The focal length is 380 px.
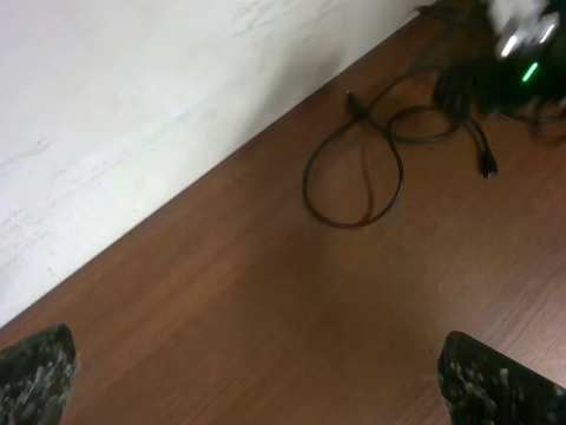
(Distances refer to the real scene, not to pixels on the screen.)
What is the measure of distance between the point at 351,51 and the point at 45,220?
1.662 feet

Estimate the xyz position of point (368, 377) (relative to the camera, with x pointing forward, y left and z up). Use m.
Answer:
(0.426, -0.094, -0.182)

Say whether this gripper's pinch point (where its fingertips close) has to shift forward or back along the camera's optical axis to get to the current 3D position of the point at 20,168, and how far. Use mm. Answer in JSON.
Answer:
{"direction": "forward", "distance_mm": 237}

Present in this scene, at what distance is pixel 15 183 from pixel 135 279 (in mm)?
190

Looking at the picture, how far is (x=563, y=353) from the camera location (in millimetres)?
434

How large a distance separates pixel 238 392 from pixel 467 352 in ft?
1.26

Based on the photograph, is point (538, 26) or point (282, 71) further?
point (282, 71)

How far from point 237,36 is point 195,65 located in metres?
0.06

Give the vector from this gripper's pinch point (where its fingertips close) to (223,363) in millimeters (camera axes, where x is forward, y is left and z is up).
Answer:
(340, 63, -138)

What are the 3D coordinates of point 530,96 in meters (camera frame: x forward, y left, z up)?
(0.385, -0.242, 0.114)

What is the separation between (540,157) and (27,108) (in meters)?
0.63

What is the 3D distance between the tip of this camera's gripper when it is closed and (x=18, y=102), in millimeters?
309

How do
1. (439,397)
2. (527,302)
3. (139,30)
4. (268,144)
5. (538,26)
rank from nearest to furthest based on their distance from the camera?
(139,30)
(538,26)
(439,397)
(527,302)
(268,144)

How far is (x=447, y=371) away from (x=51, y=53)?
334 millimetres

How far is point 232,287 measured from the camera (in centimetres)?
47.5

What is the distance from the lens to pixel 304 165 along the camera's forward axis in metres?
0.56

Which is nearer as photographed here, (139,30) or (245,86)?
(139,30)

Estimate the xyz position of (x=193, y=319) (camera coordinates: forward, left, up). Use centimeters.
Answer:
(45.8, 10.8, -12.9)

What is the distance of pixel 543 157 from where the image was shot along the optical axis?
55.5 centimetres

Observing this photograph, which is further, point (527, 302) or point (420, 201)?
point (420, 201)

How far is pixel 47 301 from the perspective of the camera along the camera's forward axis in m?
0.47

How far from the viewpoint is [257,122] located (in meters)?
0.56

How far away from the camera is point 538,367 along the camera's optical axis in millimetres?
427

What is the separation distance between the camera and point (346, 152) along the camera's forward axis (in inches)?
22.30

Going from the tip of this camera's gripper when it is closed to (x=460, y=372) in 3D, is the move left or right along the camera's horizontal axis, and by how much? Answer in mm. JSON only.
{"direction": "right", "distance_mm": 47}

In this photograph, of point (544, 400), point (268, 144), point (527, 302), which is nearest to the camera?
point (544, 400)

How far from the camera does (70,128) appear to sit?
342 millimetres
